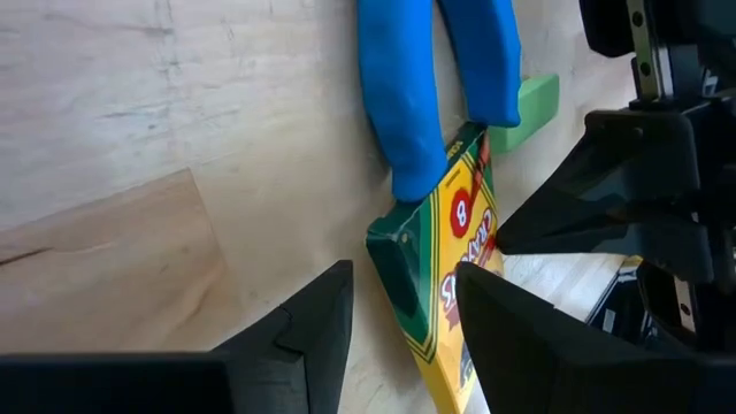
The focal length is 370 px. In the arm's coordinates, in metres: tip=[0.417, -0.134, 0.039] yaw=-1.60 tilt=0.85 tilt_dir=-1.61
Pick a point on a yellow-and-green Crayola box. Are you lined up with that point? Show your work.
Yellow-and-green Crayola box: at (432, 234)
Going straight down, the gripper lands at: (397, 272)
Offset right in the image ≈ 0.020 m
Offset up in the image ≈ 0.006 m
Image right, in the arm's axes = (cos(yaw), sin(yaw)) = (cos(-1.60), sin(-1.60)) = (-0.029, -1.000)
Image up, in the arm's axes = (-sin(yaw), cos(yaw)) = (1.000, -0.029)
Move = offset right · image right + offset up · image up = 0.020 · (-0.029, -1.000) + 0.006 · (1.000, -0.029) = (0.005, -0.020) m
Target = tip + move = (0.417, -0.134) + (0.005, -0.020) = (0.422, -0.154) m
Distance to move = √(0.005² + (-0.020)²) = 0.021 m
Lined up (within 0.02 m)? 0.021 ≥ 0.02, so no
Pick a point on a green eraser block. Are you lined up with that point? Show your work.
Green eraser block: at (541, 86)
Going straight down, the gripper lands at: (397, 272)
Offset right in the image ≈ 0.107 m
Offset up in the image ≈ 0.049 m
Image right, in the arm's axes = (cos(yaw), sin(yaw)) = (cos(-1.60), sin(-1.60)) = (-0.029, -1.000)
Image up, in the arm's axes = (-sin(yaw), cos(yaw)) = (1.000, -0.029)
Move = offset right · image right + offset up · image up = 0.107 · (-0.029, -1.000) + 0.049 · (1.000, -0.029) = (0.046, -0.108) m
Target = tip + move = (0.417, -0.134) + (0.046, -0.108) = (0.463, -0.242) m
Distance to move = √(0.046² + (-0.108)²) = 0.117 m
Lined up (within 0.02 m)? 0.117 ≥ 0.02, so no
